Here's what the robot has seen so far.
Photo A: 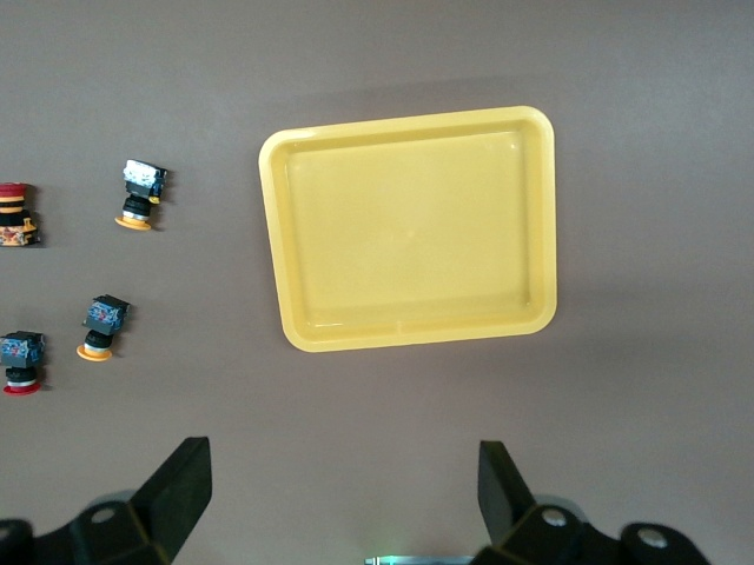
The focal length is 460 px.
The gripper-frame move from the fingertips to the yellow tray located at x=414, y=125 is 5.2 centimeters right, 19.6 centimeters up and 36.9 centimeters forward.
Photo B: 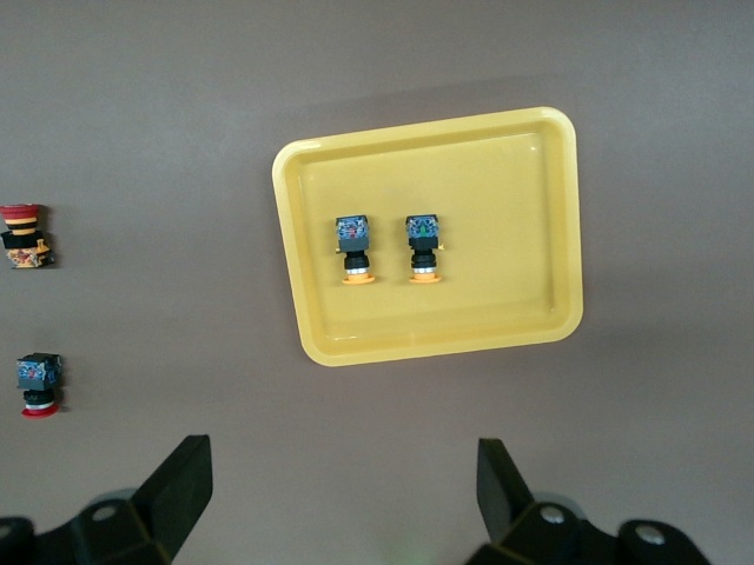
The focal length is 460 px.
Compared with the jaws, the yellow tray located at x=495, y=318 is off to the right.
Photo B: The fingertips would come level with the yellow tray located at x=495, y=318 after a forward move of 39.4 centimeters.
